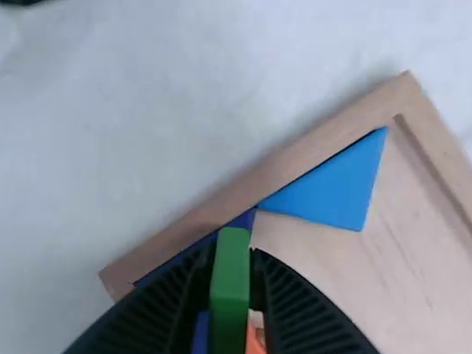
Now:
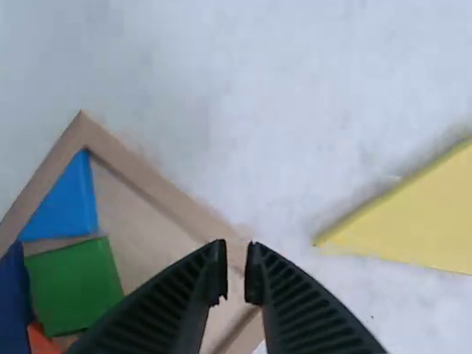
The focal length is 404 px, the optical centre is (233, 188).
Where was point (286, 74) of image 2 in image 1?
out of view
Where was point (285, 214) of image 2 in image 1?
out of view
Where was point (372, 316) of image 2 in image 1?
out of view
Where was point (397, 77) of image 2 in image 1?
out of view
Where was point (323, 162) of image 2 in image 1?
out of view
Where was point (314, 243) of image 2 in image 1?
out of view
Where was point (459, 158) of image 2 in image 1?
out of view
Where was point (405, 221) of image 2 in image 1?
out of view
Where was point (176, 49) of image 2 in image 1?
out of view
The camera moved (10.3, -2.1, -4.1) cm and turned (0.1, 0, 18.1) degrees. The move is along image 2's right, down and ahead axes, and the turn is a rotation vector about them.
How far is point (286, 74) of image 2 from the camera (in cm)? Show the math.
Same point in image 1: out of view, so can't triangulate
Depth ≈ 17.5 cm
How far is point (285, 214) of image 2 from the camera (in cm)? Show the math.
Same point in image 1: out of view, so can't triangulate
Depth ≈ 18.1 cm
